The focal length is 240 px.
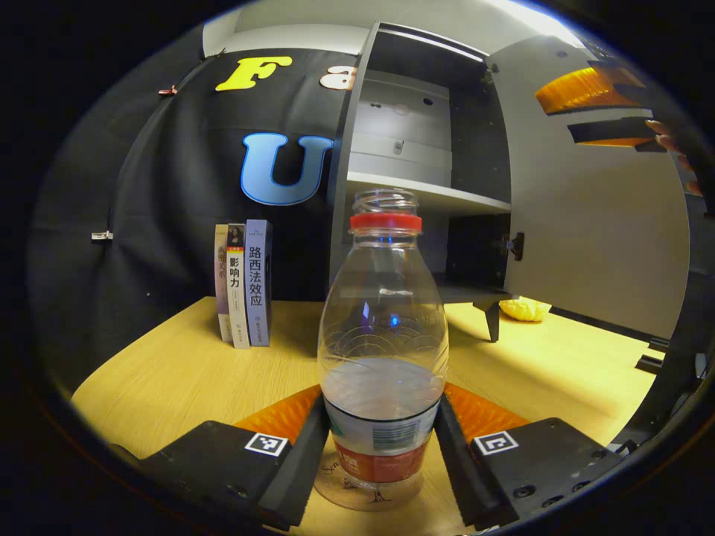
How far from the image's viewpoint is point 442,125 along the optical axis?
649mm

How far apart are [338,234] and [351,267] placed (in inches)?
10.12

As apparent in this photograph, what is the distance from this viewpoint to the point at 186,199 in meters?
0.633

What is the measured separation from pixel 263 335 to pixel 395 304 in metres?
0.404

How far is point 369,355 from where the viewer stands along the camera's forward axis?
0.093 m

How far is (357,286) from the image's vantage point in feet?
0.327

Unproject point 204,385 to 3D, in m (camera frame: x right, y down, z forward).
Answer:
(-0.242, 0.201, 0.269)

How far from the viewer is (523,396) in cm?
25.5

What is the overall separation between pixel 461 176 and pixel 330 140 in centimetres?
48.2

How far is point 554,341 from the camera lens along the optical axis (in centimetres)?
42.9

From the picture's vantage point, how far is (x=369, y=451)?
9.2 cm

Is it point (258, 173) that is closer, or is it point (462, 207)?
point (462, 207)

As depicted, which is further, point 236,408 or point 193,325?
point 193,325

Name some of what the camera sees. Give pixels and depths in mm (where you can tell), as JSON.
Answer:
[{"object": "coaster", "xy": [370, 497]}, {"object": "bottle", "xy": [383, 350], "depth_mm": 92}]

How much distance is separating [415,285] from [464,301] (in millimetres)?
358

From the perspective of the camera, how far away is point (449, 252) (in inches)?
26.14

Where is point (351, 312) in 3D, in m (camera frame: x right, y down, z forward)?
(-0.003, 0.021, 0.098)

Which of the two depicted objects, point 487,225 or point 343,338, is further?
point 487,225
